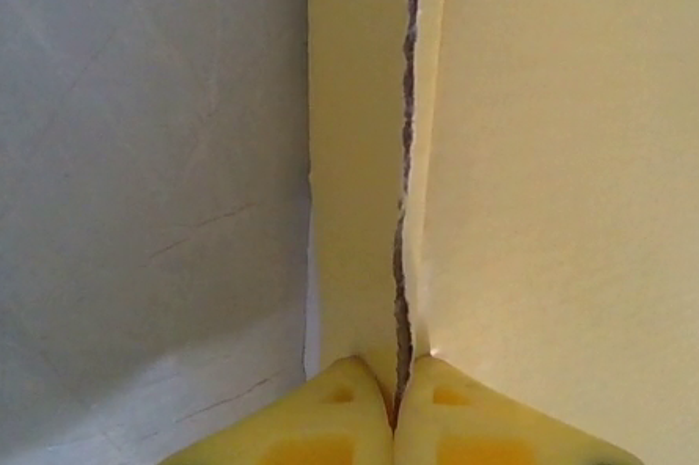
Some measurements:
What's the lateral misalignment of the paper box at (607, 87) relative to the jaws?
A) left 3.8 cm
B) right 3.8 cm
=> B) right 3.8 cm
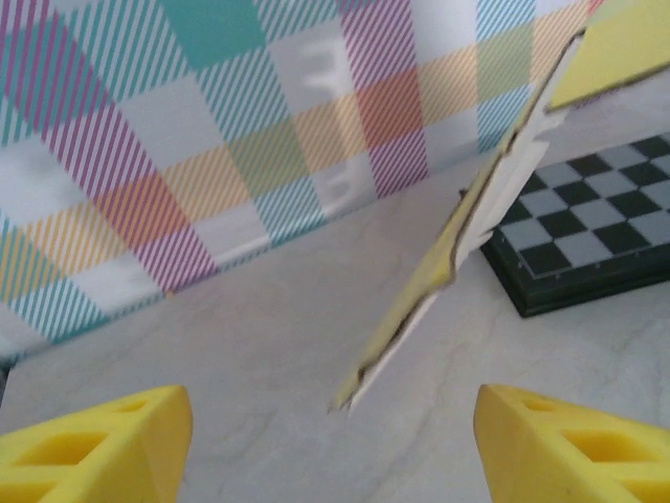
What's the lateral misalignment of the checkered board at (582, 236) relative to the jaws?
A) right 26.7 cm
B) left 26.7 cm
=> A) right 26.7 cm
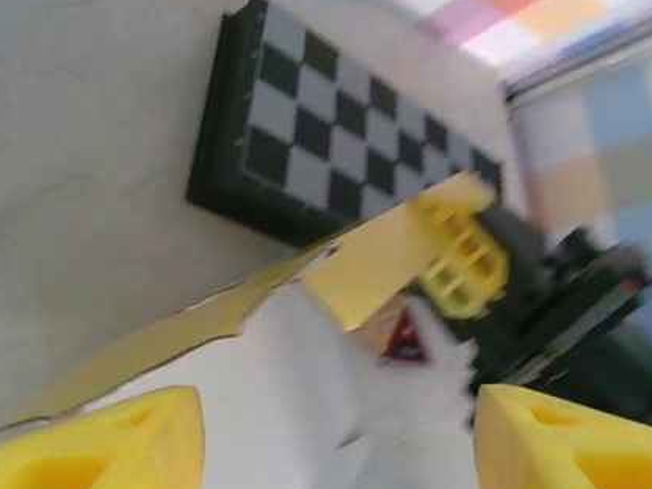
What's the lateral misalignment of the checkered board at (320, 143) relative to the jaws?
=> left 1.1 cm
